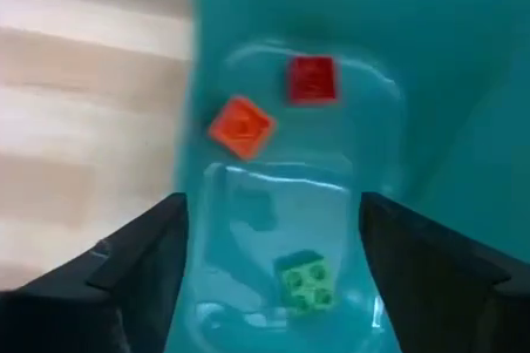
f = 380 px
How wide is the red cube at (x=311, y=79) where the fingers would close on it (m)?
0.034 meters.
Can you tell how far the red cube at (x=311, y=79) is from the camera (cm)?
27.2 centimeters.
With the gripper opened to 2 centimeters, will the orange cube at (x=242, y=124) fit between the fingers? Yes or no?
No.
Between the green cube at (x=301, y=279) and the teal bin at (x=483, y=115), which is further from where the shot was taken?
The green cube.
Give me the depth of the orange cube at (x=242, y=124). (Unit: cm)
26.8 centimeters.
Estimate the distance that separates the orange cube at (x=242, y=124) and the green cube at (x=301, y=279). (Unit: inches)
4.7 inches.
